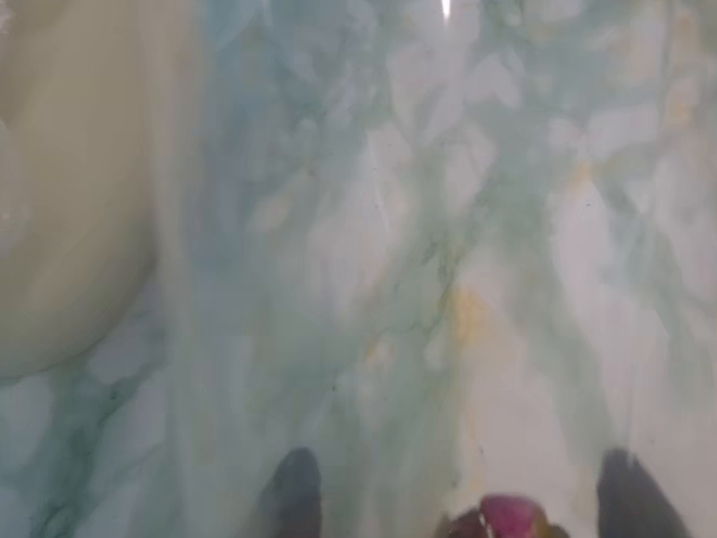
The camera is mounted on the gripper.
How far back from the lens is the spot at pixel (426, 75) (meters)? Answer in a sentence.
The camera is 0.325m from the spot at pixel (426, 75).
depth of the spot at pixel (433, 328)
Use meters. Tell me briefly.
About 0.279m from the camera.
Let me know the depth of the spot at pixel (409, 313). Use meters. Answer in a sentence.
It's about 0.285m away.
